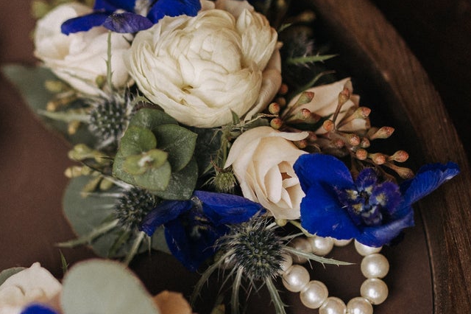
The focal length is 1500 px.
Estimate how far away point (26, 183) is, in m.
0.472
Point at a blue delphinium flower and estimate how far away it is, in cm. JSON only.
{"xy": [361, 198], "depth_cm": 41.9}
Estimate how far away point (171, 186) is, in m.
0.430
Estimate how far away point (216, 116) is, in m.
0.425
